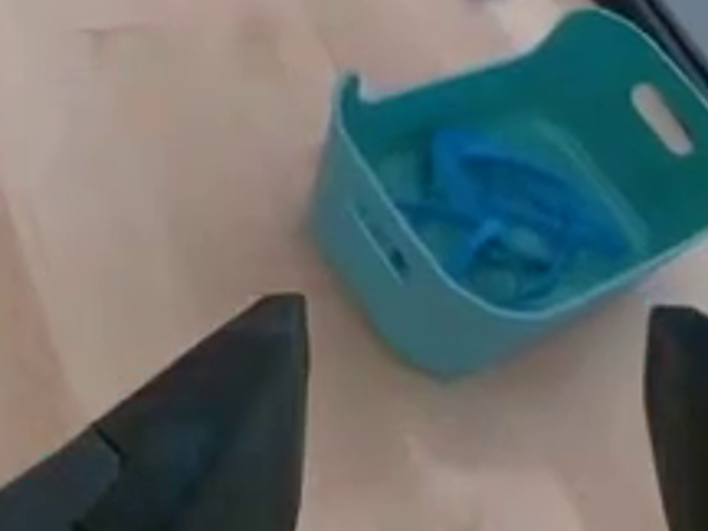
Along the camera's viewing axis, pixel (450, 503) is 340 millimetres out.
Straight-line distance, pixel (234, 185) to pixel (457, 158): 86 millimetres.
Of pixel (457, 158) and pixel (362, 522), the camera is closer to pixel (362, 522).
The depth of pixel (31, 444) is 304 millimetres.
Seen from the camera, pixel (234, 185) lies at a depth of 376 millimetres.
